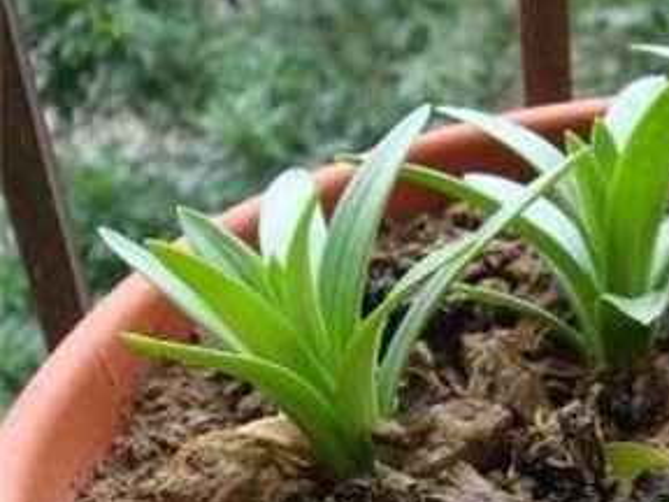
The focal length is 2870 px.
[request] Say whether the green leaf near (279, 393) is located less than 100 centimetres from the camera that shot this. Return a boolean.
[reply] True
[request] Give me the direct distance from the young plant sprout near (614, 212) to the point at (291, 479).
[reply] About 9.5 centimetres
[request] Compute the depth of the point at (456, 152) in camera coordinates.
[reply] About 72.2 centimetres
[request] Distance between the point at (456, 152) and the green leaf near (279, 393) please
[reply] About 12.9 centimetres
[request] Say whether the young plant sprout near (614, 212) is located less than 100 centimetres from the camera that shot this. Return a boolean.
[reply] True
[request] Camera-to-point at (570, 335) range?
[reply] About 67.6 centimetres
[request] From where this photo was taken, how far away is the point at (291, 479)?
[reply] About 63.5 centimetres
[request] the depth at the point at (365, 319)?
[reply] About 62.1 centimetres
